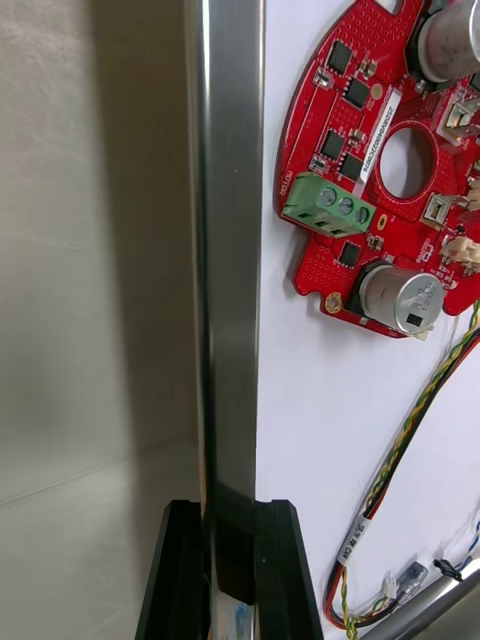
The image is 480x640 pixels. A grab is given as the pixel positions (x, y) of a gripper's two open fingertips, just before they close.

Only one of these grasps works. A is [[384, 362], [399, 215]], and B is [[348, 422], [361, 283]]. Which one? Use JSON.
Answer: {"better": "A", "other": "slips"}

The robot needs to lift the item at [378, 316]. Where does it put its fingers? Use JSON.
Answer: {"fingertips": [[369, 348], [411, 239]]}

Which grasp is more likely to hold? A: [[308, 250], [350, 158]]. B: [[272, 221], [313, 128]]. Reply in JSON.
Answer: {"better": "A", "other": "slips"}

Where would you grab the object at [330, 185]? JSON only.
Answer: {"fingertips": [[313, 257], [352, 158]]}

